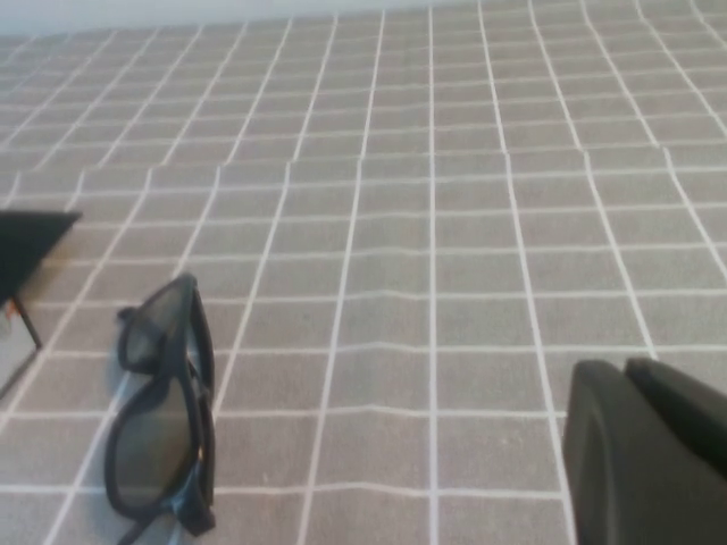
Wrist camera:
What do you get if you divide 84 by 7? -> 84 divided by 7 is 12.
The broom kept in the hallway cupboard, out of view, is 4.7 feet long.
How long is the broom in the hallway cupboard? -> The broom is 4.7 feet long.
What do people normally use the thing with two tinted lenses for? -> It is normally worn to shield the eyes from bright sunlight.
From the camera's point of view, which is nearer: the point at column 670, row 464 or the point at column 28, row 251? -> point at column 670, row 464
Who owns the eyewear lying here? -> I can't tell who owns it from a photo.
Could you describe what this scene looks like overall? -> A pair of dark sunglasses sits on a greyish-brown surface marked with a grid of pale lines. A black and whitish object is partly visible at the left edge, and a dark, blurry shape that may be part of the gripper fills the lower right corner.
